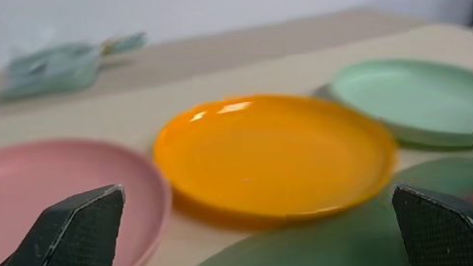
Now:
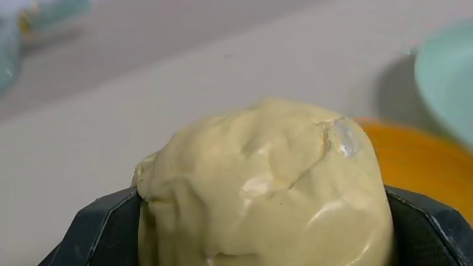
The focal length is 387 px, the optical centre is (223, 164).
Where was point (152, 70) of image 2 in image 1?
[185, 81]
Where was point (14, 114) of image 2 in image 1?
[99, 95]
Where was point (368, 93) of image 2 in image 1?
[312, 96]
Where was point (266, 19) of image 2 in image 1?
[257, 63]
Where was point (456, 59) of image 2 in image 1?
[362, 82]
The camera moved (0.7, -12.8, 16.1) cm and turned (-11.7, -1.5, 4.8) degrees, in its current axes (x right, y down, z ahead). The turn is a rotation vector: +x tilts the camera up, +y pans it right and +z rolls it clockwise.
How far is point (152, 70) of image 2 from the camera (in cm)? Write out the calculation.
Same point in image 1: (185, 81)
Lens distortion: small
With the camera's turn undone = (185, 81) rotated by (11.7, 1.5, -4.8) degrees = (182, -3)
Parallax in y = -3 − 70 = -73 px
Pixels from centre = -3 − 164 = -167 px
Depth = (focal length × move down − pixels from centre × move ahead) / parallax = (387 × (-12.8) − (-167) × 16.1) / (-73) = (-4953.6 − (-2688.7)) / (-73) = -2264.9 / (-73) = 31.0 cm
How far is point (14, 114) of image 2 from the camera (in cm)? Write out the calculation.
Same point in image 1: (99, 95)
Lens distortion: small
With the camera's turn undone = (99, 95) rotated by (11.7, 1.5, -4.8) degrees = (94, 21)
Parallax in y = 21 − 114 = -93 px
Pixels from centre = 21 − 164 = -143 px
Depth = (focal length × move down − pixels from centre × move ahead) / parallax = (387 × (-12.8) − (-143) × 16.1) / (-93) = (-4953.6 − (-2302.3)) / (-93) = -2651.3 / (-93) = 28.5 cm
